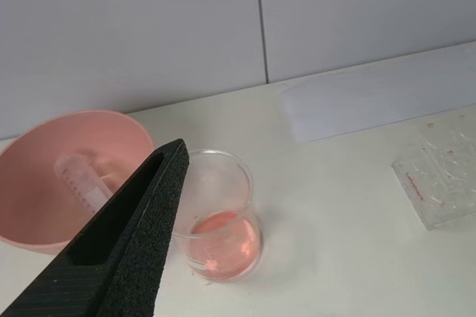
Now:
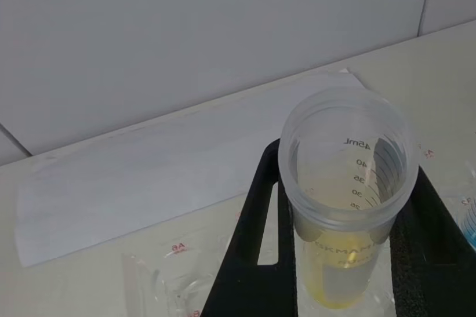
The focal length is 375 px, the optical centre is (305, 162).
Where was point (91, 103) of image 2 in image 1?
[318, 52]
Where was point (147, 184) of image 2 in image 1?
[356, 106]
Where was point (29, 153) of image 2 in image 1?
[268, 81]
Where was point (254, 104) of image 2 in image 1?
[412, 65]
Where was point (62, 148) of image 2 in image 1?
[290, 80]
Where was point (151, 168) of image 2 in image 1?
[356, 97]
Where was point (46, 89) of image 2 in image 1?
[302, 40]
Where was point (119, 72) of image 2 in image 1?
[342, 34]
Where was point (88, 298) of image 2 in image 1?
[340, 162]
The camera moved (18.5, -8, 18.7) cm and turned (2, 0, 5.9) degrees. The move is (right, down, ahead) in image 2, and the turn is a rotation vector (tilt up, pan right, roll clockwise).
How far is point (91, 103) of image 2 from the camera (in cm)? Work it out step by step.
In image 1: (318, 52)
Lens distortion: small
Corrected for the turn = (318, 52) rotated by (-2, 0, -5.9) degrees = (307, 65)
Parallax in x = 307 - 91 = 216 px
Pixels from centre = 307 - 305 = 2 px
Depth = (focal length * move right - pixels from centre * move ahead) / parallax = (375 * 18.5 - 2 * 18.7) / 216 = (6937.5 - 37.4) / 216 = 6900.1 / 216 = 31.9 cm
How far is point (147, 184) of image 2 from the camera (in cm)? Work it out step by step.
In image 1: (356, 106)
Lens distortion: small
Corrected for the turn = (356, 106) rotated by (-2, 0, -5.9) degrees = (350, 114)
Parallax in x = 350 - 147 = 203 px
Pixels from centre = 350 - 305 = 45 px
Depth = (focal length * move right - pixels from centre * move ahead) / parallax = (375 * 18.5 - 45 * 18.7) / 203 = (6937.5 - 841.5) / 203 = 6096 / 203 = 30.0 cm
